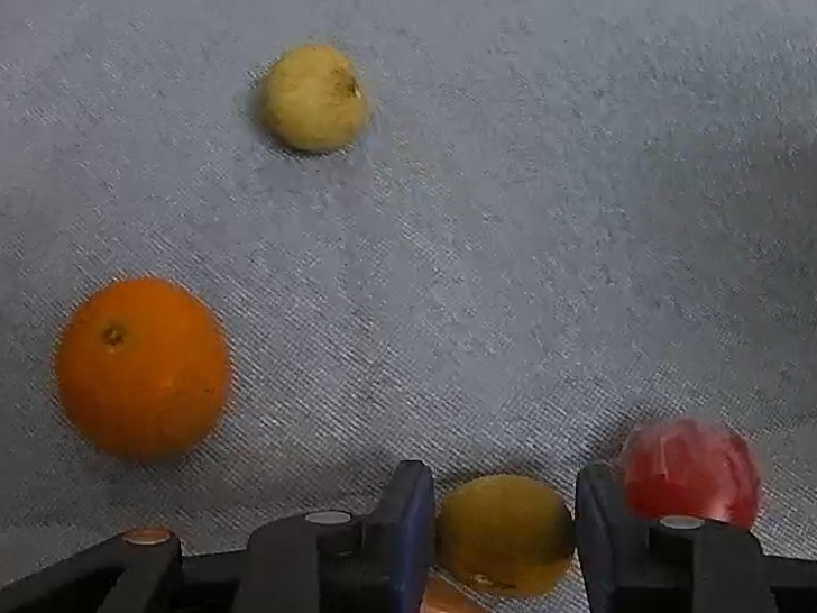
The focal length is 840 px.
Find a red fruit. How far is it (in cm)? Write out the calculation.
Location: (690, 469)
Edge pixels: (618, 463), (760, 478)
Span in pixels = √((760 − 618)² + (478 − 463)²) = 143 px
Physical span ≈ 3.1 cm
Distance = focal length × physical span / span in pixels = 840 × 3.1 / 143 = 18.2 cm
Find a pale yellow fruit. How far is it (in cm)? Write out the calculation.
Location: (312, 98)
Edge pixels: (292, 48), (327, 154)
Span in pixels = √((327 − 292)² + (154 − 48)²) = 112 px
Physical span ≈ 2.8 cm
Distance = focal length × physical span / span in pixels = 840 × 2.8 / 112 = 21.0 cm
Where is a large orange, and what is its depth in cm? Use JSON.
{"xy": [141, 366], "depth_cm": 15.6}
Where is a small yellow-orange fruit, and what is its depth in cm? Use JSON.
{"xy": [503, 533], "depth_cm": 14.2}
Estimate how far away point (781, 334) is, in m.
0.212
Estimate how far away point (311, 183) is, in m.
0.210
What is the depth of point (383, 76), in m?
0.227
